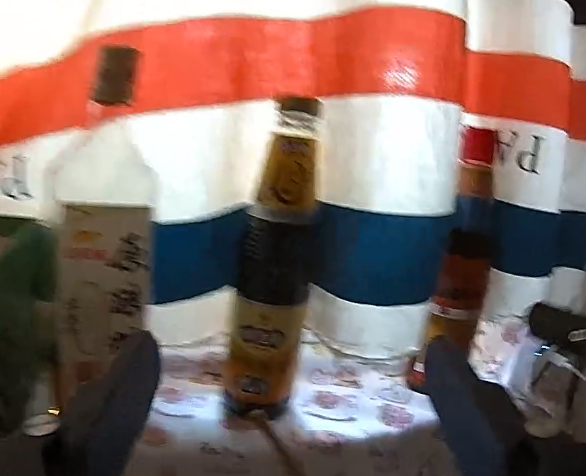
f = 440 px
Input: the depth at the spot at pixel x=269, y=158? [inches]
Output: 11.7 inches
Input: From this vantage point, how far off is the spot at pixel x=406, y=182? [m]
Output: 0.279 meters
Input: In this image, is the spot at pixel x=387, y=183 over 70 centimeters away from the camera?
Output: No
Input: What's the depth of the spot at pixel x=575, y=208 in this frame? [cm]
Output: 39.2 centimeters
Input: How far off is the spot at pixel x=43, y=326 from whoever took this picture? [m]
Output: 0.253 meters
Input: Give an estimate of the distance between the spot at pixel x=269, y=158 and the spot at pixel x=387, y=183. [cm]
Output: 8.3 centimeters
